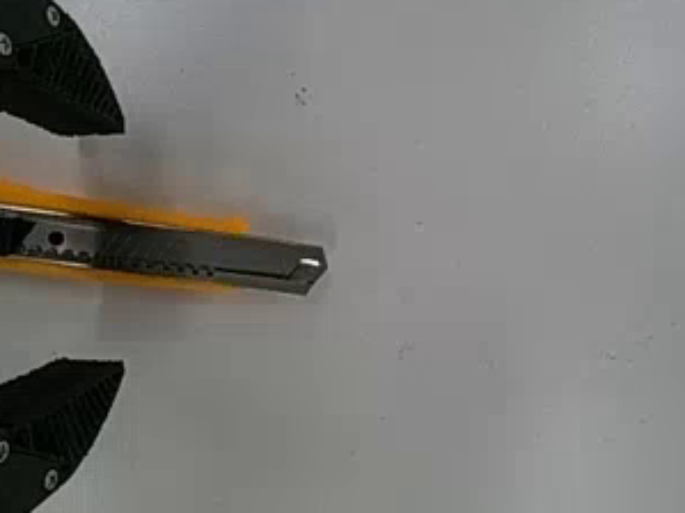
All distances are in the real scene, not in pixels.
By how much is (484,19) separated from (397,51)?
38mm

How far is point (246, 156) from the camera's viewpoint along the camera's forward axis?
0.194m

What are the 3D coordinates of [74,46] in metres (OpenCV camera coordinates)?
(-0.080, -0.063, 0.140)

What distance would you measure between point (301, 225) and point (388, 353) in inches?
2.61

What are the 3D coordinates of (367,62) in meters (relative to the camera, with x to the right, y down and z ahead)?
(0.010, -0.077, 0.198)

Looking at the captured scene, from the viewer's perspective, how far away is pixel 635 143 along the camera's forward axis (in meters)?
0.223

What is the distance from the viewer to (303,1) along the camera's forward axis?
0.191 meters

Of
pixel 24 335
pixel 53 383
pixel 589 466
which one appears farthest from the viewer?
pixel 589 466

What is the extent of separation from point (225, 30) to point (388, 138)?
77 mm

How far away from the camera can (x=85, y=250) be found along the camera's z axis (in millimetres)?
172

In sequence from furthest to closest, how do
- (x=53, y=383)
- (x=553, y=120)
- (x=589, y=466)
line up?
(x=589, y=466) > (x=553, y=120) > (x=53, y=383)

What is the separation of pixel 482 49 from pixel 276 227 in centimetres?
11.1

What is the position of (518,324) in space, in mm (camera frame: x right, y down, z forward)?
(76, 29, 223)

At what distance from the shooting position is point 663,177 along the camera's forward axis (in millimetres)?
227

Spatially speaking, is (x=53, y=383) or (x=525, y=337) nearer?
(x=53, y=383)

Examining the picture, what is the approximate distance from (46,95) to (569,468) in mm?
257

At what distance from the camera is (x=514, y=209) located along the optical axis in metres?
0.217

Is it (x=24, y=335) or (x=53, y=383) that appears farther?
(x=24, y=335)

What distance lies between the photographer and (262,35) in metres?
0.190

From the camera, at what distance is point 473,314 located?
21.9 centimetres

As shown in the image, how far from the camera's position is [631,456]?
0.241 metres

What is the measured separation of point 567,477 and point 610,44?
19.1 cm
